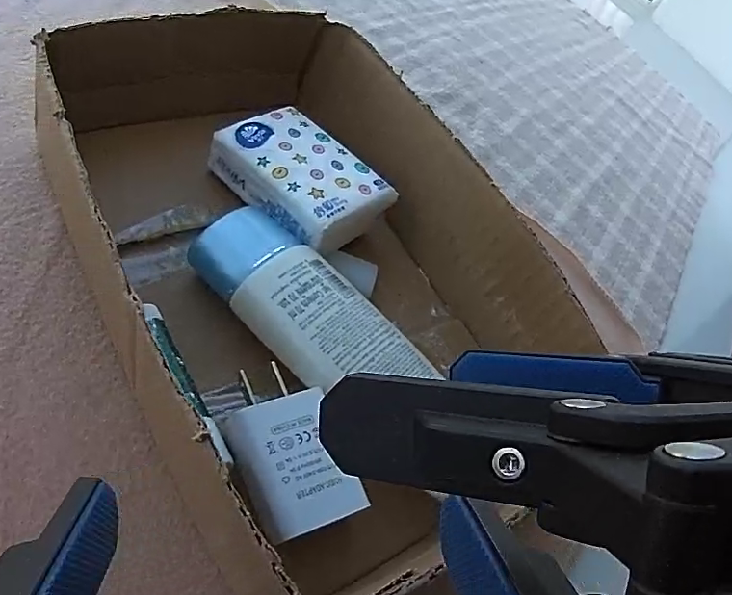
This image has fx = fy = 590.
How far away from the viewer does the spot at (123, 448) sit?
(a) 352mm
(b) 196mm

b

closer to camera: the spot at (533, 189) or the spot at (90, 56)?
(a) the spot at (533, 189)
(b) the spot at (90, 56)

b

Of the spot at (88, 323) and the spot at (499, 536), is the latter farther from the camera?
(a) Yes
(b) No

b

